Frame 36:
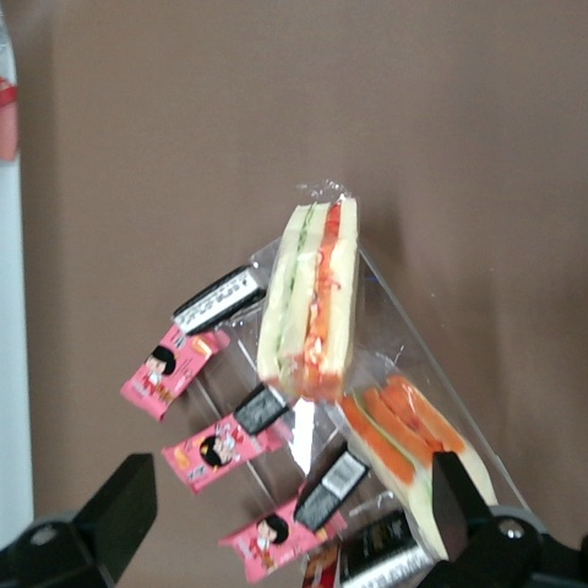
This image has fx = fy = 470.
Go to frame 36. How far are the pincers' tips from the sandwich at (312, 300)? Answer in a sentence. The distance from the fingertips to the sandwich at (312, 300) is 13.4 centimeters.
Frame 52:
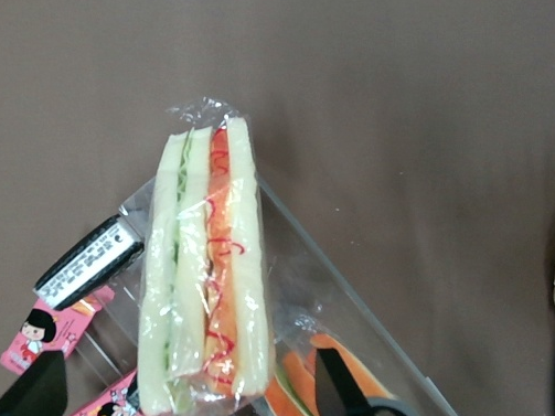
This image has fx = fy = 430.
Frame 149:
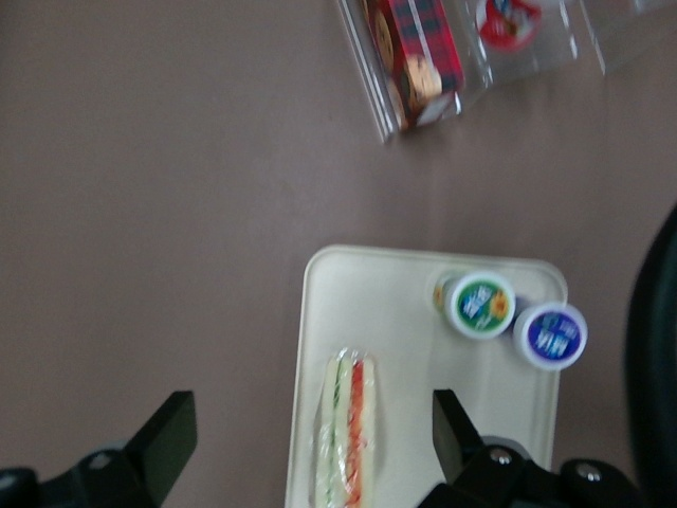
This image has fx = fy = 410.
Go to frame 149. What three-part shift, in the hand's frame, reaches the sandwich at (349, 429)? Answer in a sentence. The arm brings its fingertips to the sandwich at (349, 429) by translating the gripper 1.5 centimeters to the right, 13.3 centimeters down and 20.1 centimeters forward.
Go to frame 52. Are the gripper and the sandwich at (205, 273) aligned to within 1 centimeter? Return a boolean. false
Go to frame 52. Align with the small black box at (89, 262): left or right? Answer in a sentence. Measured against the claw, the small black box at (89, 262) lies left.
